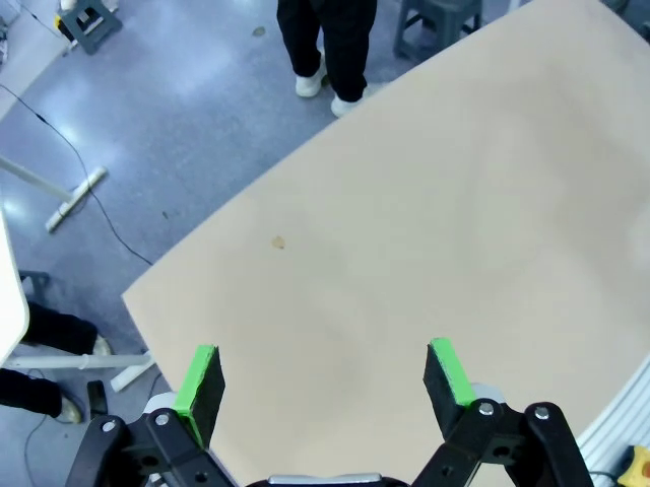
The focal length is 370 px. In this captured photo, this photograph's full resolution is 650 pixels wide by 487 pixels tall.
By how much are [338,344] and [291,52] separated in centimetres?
129.4

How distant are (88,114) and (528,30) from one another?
2333 mm

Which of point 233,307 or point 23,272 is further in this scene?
point 23,272

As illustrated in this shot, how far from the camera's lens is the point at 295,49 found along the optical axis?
4.350ft

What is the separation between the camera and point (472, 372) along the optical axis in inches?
17.07

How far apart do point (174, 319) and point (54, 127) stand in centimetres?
228.4

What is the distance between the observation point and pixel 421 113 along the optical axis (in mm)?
528

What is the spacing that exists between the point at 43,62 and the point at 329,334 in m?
3.32

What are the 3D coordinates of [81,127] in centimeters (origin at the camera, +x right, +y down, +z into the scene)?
(-150.2, -76.4, 185.2)

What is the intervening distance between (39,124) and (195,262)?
2541 mm

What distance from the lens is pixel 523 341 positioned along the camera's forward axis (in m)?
0.43

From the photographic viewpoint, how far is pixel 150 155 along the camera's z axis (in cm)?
168.3

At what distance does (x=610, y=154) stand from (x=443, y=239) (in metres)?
0.35

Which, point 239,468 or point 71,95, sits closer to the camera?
point 239,468

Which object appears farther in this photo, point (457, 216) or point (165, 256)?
point (165, 256)

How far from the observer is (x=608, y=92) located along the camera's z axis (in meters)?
0.49

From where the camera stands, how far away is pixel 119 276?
1554mm

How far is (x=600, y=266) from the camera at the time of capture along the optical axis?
43.4cm

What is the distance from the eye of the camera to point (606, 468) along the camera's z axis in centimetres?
46.3

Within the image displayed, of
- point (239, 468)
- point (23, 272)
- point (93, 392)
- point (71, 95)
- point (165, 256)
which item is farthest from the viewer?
point (71, 95)

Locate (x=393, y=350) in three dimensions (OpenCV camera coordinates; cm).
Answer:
(8.9, 12.9, 45.6)

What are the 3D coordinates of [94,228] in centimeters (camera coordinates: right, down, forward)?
(-117.8, -11.1, 164.4)

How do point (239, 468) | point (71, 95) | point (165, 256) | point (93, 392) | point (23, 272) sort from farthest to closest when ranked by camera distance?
point (71, 95) → point (23, 272) → point (93, 392) → point (165, 256) → point (239, 468)
